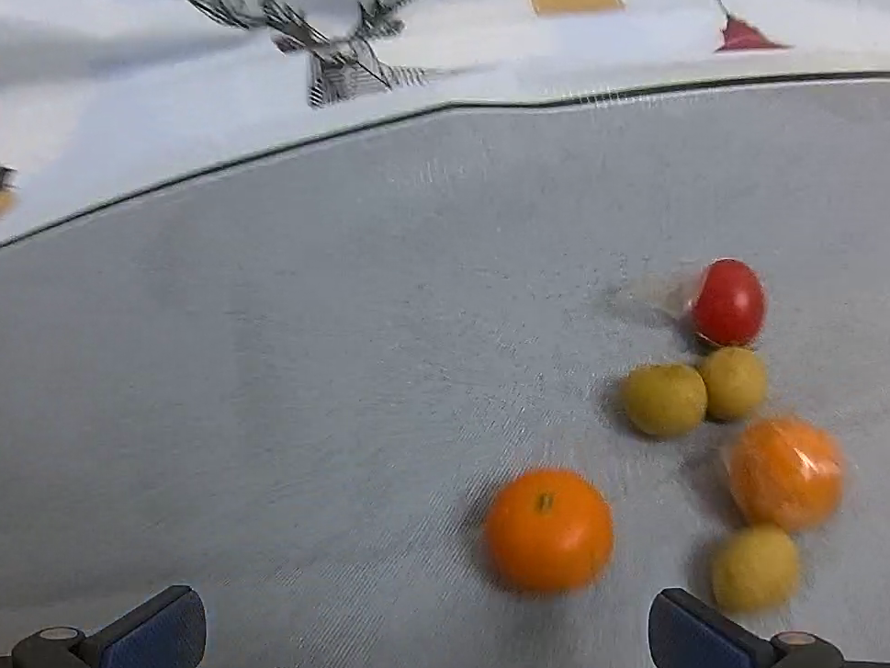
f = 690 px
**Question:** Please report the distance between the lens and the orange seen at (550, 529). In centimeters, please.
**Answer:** 18.8 centimeters

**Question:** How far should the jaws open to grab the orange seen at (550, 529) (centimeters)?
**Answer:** 3.7 centimeters

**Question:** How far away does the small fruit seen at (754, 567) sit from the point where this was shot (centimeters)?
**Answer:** 18.2 centimeters

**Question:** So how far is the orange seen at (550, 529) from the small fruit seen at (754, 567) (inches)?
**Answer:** 2.5 inches

